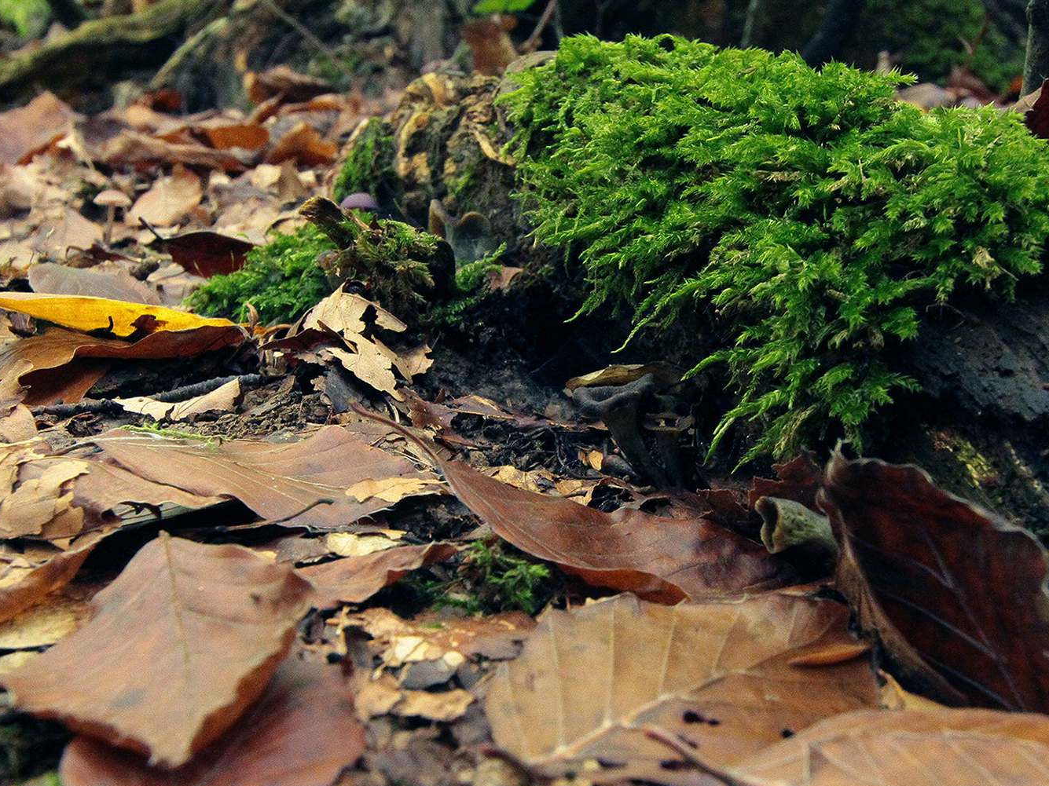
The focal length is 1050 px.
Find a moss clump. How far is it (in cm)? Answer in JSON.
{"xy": [818, 212], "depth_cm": 22.4}
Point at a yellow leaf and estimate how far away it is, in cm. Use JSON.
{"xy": [82, 309], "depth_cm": 27.4}
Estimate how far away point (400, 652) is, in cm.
17.5
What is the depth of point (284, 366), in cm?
27.8
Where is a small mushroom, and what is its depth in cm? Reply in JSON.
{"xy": [625, 423], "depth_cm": 24.1}
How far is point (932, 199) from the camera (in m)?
0.209
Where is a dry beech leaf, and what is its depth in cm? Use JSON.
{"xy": [670, 684], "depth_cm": 16.6}
